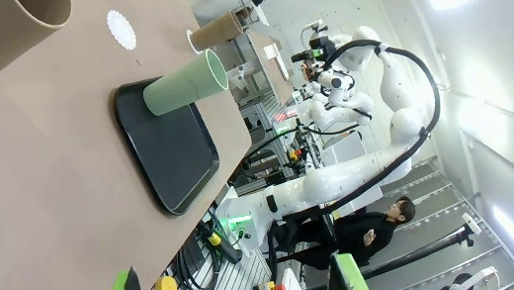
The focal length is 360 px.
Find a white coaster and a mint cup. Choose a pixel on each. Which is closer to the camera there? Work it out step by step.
White coaster: at (121, 29), depth ≈ 72.6 cm
Mint cup: at (202, 78), depth ≈ 64.6 cm
Depths: 64.6 < 72.6
Answer: mint cup
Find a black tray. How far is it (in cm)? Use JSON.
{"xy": [171, 145], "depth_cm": 73.8}
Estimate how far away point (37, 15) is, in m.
0.328
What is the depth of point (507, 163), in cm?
288.3
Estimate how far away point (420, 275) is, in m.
3.182
